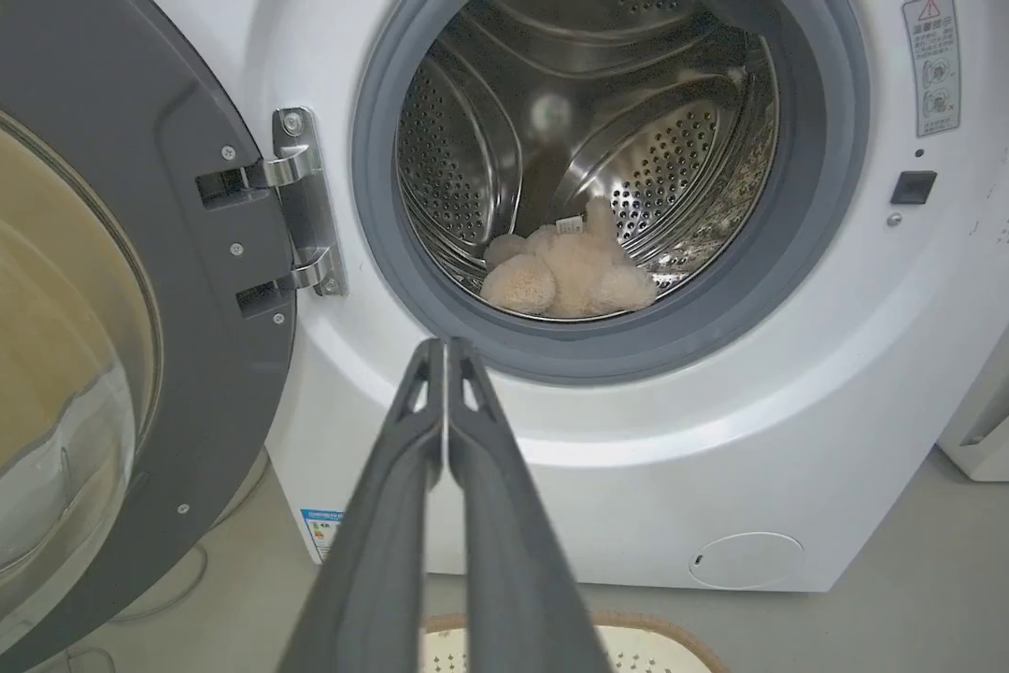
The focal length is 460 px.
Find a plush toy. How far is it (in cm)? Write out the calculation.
Pixel: (564, 274)
Opposite edges: (491, 304), (624, 250)
Apparent size = sqrt((624 - 491)**2 + (304 - 250)**2) = 144 px
True size ~ 15.8 cm
Depth = focal length * true size / apparent size = 460 * 15.8 / 144 = 50.5 cm
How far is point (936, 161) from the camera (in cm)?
27.6
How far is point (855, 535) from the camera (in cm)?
44.0
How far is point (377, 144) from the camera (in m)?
0.32
